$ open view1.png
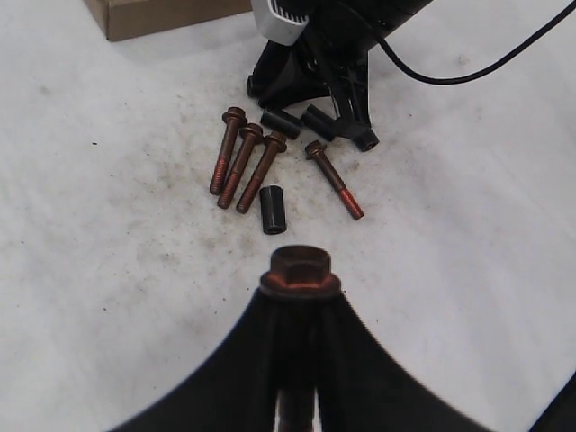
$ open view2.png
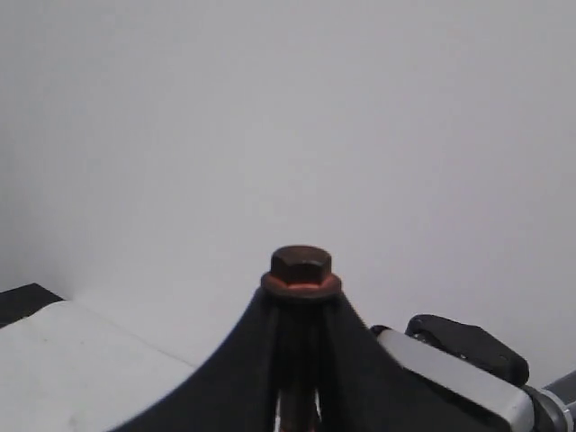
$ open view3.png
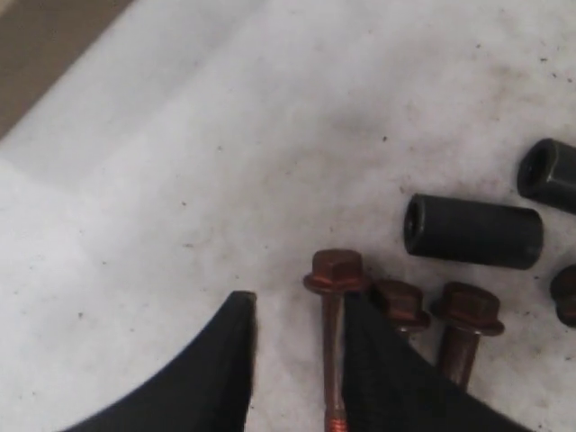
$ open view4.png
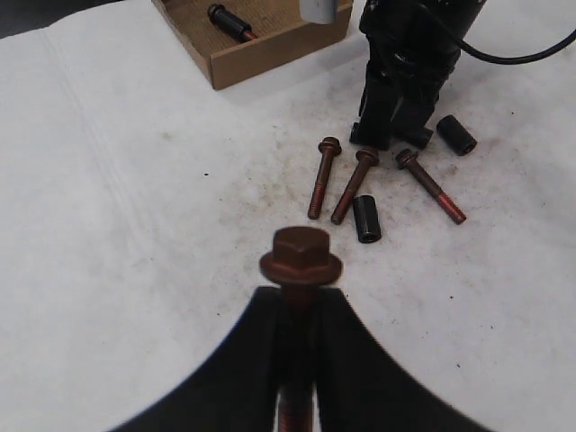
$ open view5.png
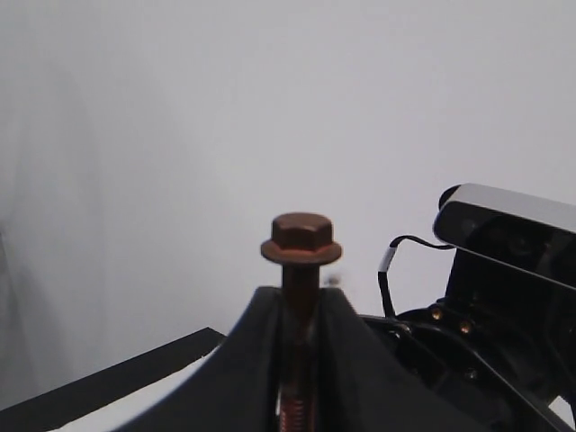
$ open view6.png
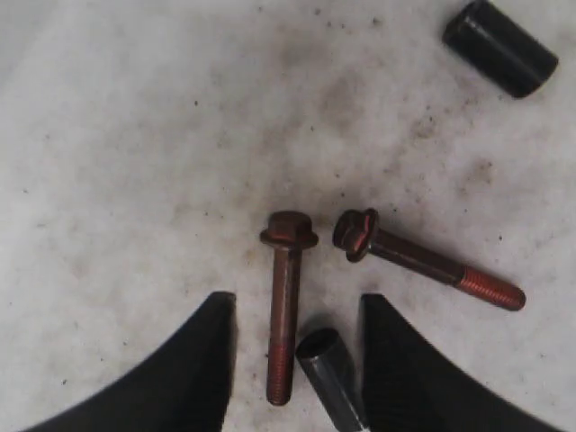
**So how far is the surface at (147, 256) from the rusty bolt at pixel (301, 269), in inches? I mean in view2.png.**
24.2 inches

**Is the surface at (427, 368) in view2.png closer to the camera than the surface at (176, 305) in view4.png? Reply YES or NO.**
YES

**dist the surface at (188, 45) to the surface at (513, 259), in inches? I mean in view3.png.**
4.5 inches

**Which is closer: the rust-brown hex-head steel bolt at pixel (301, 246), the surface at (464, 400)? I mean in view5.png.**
the rust-brown hex-head steel bolt at pixel (301, 246)

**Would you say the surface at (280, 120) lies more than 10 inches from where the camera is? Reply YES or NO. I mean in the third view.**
NO

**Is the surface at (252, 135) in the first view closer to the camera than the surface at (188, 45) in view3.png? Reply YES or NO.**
NO

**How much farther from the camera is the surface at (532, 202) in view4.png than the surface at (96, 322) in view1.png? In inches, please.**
3.7 inches

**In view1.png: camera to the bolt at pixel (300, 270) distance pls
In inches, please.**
4.1 inches

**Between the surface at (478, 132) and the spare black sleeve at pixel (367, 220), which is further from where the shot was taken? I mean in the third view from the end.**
the surface at (478, 132)

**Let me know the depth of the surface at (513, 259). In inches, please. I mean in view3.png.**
4.9 inches

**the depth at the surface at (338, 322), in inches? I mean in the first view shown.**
3.7 inches

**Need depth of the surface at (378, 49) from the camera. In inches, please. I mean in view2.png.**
20.3 inches

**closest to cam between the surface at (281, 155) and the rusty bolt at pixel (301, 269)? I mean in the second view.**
the rusty bolt at pixel (301, 269)

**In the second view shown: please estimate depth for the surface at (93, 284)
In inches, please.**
27.9 inches

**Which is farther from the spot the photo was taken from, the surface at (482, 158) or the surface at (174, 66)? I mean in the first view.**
the surface at (482, 158)

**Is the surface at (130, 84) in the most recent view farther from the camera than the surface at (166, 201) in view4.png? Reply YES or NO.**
NO

